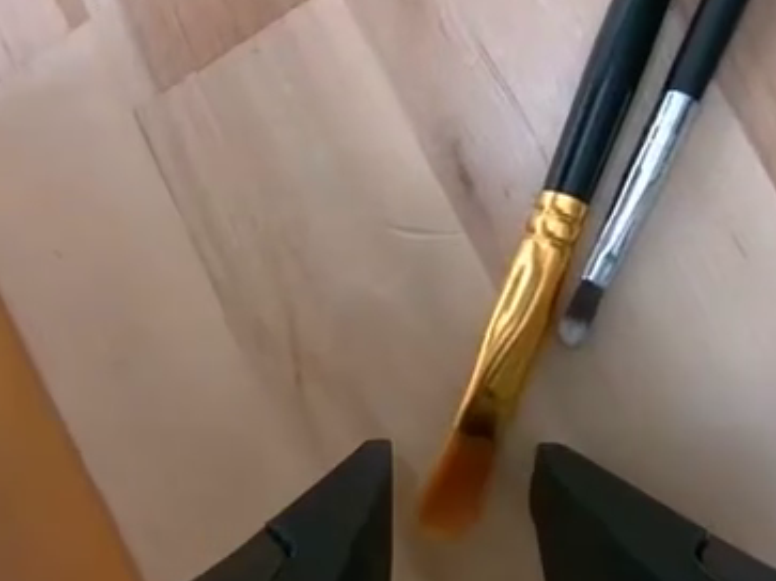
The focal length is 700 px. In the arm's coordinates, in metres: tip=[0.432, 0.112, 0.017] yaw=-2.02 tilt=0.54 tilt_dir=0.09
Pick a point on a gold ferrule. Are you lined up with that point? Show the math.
Gold ferrule: at (522, 315)
Where the gripper would land: (470, 488)
Error right in the image ≈ 0.010 m
Error up in the image ≈ 0.026 m
Image right, in the arm's axes = (cos(yaw), sin(yaw)) = (cos(-2.02), sin(-2.02)) = (-0.434, -0.901)
Image up, in the arm's axes = (-sin(yaw), cos(yaw)) = (0.901, -0.434)
Move = error right × image right + error up × image up = 0.010 × (-0.434, -0.901) + 0.026 × (0.901, -0.434) = (0.019, -0.020) m
Target = tip + move = (0.432, 0.112) + (0.019, -0.020) = (0.451, 0.092) m
Length of the move = √(0.019² + (-0.020)²) = 0.028 m
Lined up (within 0.02 m)? 0.028 ≥ 0.02, so no
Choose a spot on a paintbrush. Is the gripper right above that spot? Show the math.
Paintbrush: at (623, 50)
Where the gripper would land: (470, 488)
Error right in the image ≈ 0.026 m
Error up in the image ≈ 0.064 m
Image right, in the arm's axes = (cos(yaw), sin(yaw)) = (cos(-2.02), sin(-2.02)) = (-0.434, -0.901)
Image up, in the arm's axes = (-sin(yaw), cos(yaw)) = (0.901, -0.434)
Move = error right × image right + error up × image up = 0.026 × (-0.434, -0.901) + 0.064 × (0.901, -0.434) = (0.046, -0.051) m
Target = tip + move = (0.432, 0.112) + (0.046, -0.051) = (0.478, 0.061) m
Length of the move = √(0.046² + (-0.051)²) = 0.069 m
Lined up (within 0.02 m)? 0.069 ≥ 0.02, so no
